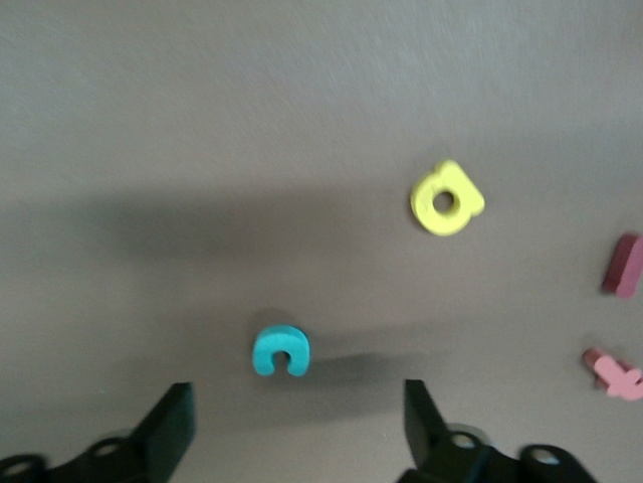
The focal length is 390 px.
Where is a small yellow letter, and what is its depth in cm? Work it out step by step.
Location: (447, 178)
Edges: (420, 221), (470, 180)
Size in pixels = sqrt((470 - 420)^2 + (221 - 180)^2) = 65 px
Actual size: about 2.5 cm
Depth = focal length * actual size / size in pixels = 390 * 2.5 / 65 = 15.0 cm
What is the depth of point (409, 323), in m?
0.175
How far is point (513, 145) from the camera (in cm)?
15.6
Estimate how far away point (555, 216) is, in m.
0.165
